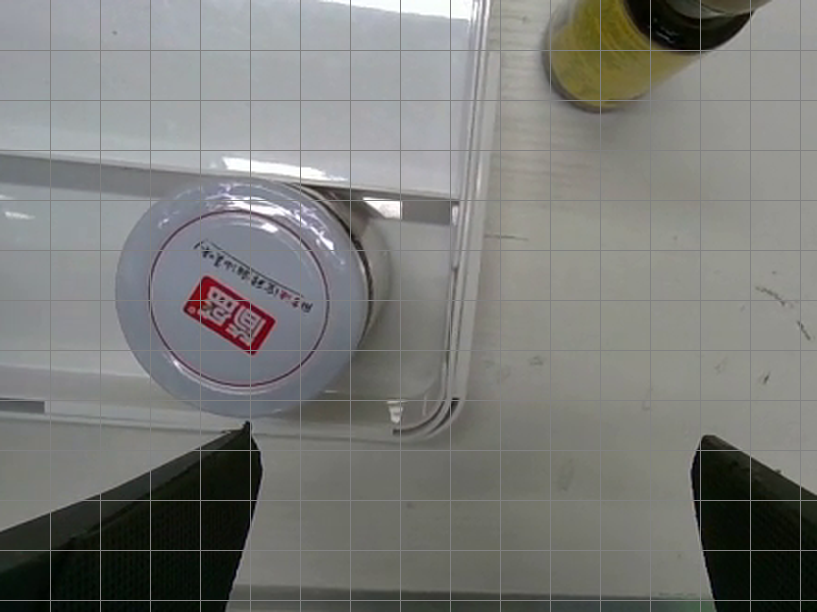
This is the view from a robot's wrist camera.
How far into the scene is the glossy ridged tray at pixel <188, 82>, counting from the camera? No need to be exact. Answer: about 26 cm
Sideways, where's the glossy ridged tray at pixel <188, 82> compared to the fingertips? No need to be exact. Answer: 11 cm to the left
